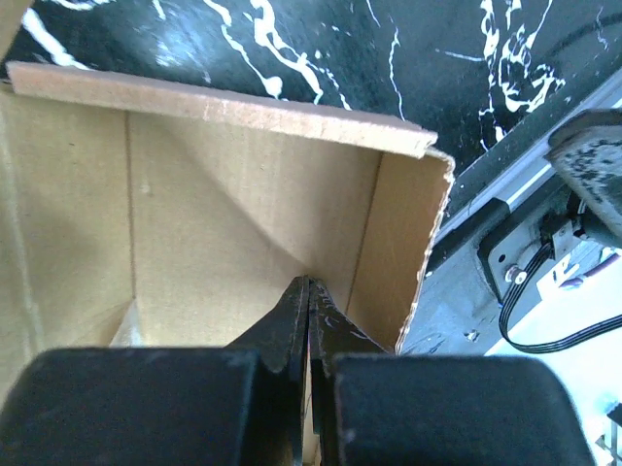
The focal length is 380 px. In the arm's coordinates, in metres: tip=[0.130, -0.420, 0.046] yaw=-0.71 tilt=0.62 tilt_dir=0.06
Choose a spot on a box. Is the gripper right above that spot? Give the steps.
Box: at (180, 201)
Spot straight below the gripper: (282, 257)
Gap right in the picture ≈ -0.038 m
Gap up in the picture ≈ 0.029 m
Picture right, in the arm's axes = (cos(yaw), sin(yaw)) = (cos(-0.71), sin(-0.71)) = (0.758, -0.652)
Picture up, in the arm's axes = (-sin(yaw), cos(yaw)) = (0.652, 0.758)
Move = gap right × picture right + gap up × picture up = -0.038 × (0.758, -0.652) + 0.029 × (0.652, 0.758) = (-0.010, 0.047) m
Goal = tip + move = (0.130, -0.420) + (-0.010, 0.047) = (0.120, -0.373) m
Distance to move = √((-0.010)² + 0.047²) = 0.048 m
Lined up (within 0.02 m)? 0.048 ≥ 0.02, so no
